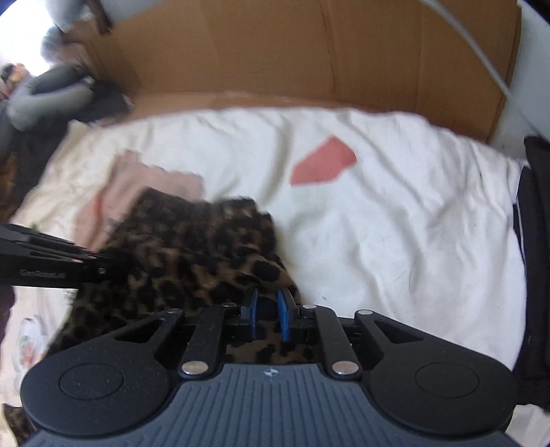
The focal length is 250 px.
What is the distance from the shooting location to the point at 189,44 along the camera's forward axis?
1.187ft

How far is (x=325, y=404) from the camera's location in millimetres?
44

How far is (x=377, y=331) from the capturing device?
0.072 metres

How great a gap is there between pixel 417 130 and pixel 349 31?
0.488 feet

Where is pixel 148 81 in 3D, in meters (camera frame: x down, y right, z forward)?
(-0.383, -0.310, 0.506)

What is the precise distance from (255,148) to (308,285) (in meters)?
0.172

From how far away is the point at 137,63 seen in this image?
0.460 meters

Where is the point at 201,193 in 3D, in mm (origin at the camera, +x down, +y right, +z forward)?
(-43, -76, 267)

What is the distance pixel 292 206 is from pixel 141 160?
9.58 inches

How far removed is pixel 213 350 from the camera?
2.50 inches

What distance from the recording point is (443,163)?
0.673ft

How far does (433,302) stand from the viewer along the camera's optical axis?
0.162 meters

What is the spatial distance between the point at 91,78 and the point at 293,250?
2.459ft

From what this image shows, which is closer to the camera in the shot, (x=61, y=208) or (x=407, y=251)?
(x=407, y=251)

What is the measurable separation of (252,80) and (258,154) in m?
0.202

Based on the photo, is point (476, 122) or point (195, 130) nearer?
point (476, 122)

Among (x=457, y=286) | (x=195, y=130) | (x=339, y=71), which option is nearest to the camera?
(x=457, y=286)

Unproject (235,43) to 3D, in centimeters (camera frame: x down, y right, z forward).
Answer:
(-30.5, -5.8, 32.4)

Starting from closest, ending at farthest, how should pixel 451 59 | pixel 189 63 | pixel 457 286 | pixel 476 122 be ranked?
pixel 457 286
pixel 451 59
pixel 476 122
pixel 189 63

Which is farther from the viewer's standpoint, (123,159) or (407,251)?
(123,159)

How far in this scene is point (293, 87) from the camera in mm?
353

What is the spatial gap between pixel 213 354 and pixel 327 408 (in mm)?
33

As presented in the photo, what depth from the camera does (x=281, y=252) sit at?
21.2cm
